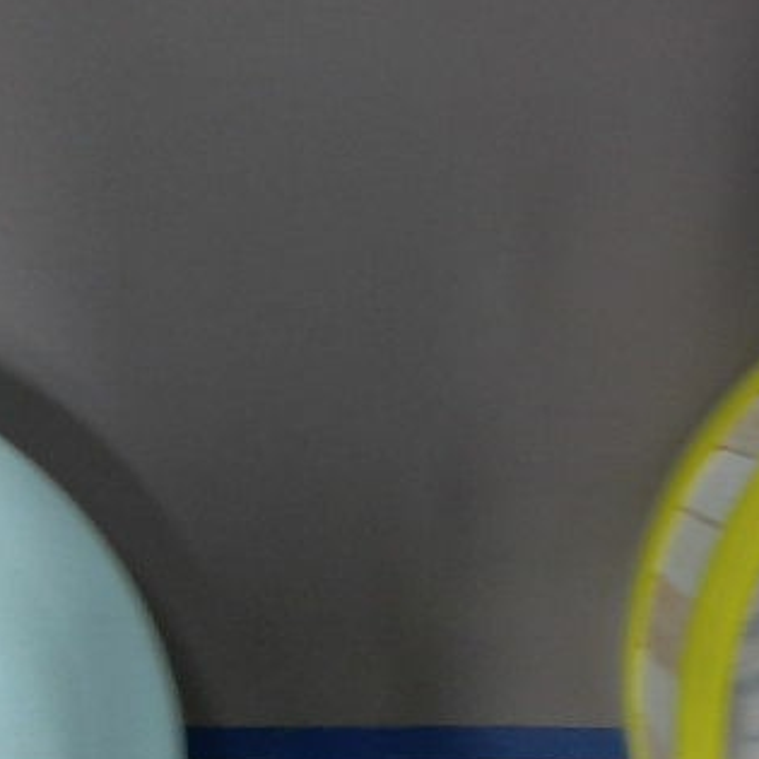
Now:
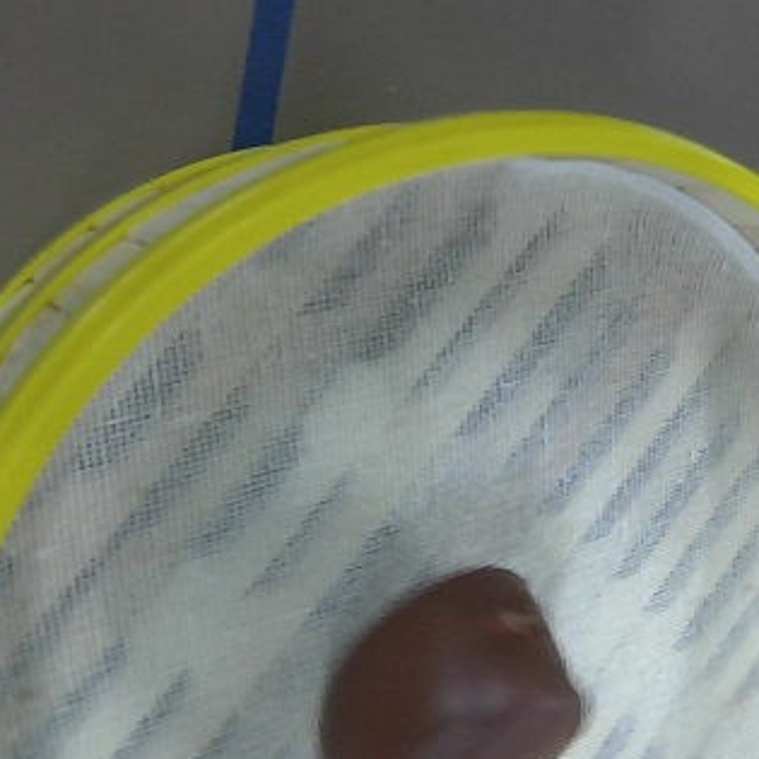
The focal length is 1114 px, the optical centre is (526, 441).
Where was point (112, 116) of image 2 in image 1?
[711, 307]
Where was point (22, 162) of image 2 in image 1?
[640, 359]
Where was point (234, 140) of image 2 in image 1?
out of view
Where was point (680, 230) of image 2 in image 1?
out of view
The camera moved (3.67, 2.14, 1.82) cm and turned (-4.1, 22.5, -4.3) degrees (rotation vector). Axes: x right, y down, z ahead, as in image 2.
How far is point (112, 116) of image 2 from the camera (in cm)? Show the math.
In image 1: (711, 307)
Lens distortion: small
Corrected for the turn = (711, 307) rotated by (4.1, -22.5, 4.3) degrees = (280, 220)
Parallax in x = 280 - 112 = 168 px
Pixels from centre = 280 - 526 = -246 px
Depth = (focal length · move right - pixels from centre · move ahead) / parallax = (1114 · 3.67 - (-246) · 1.82) / 168 = (4088.38 - (-447.72)) / 168 = 4536.1 / 168 = 27.0 cm
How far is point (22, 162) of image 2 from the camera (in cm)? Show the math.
In image 1: (640, 359)
Lens distortion: small
Corrected for the turn = (640, 359) rotated by (4.1, -22.5, 4.3) degrees = (202, 265)
Parallax in x = 202 - 22 = 180 px
Pixels from centre = 202 - 526 = -324 px
Depth = (focal length · move right - pixels from centre · move ahead) / parallax = (1114 · 3.67 - (-324) · 1.82) / 180 = (4088.38 - (-589.68)) / 180 = 4678.06 / 180 = 26.0 cm
